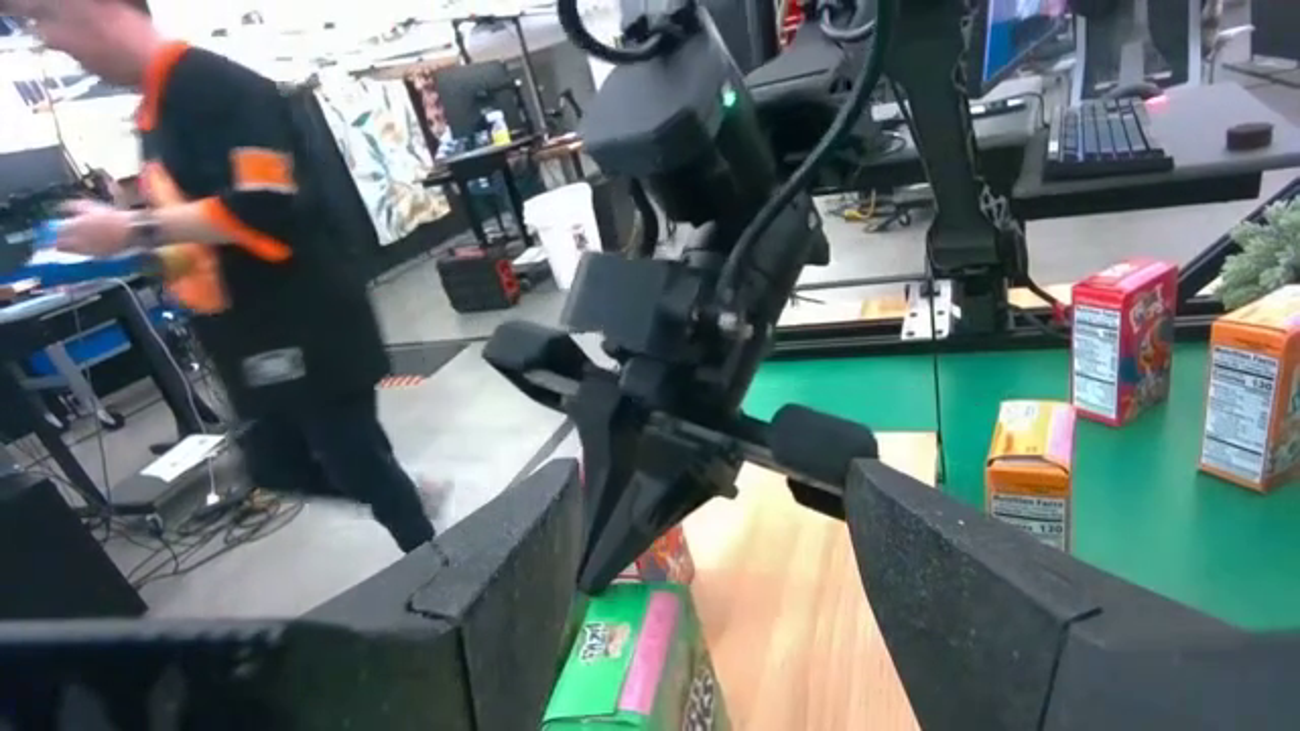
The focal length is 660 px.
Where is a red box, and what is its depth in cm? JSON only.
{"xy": [1126, 297], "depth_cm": 50.5}
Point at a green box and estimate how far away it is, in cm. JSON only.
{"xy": [638, 681], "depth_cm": 23.6}
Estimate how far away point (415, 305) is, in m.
5.12
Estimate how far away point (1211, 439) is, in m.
0.47
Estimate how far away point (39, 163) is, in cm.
310.3
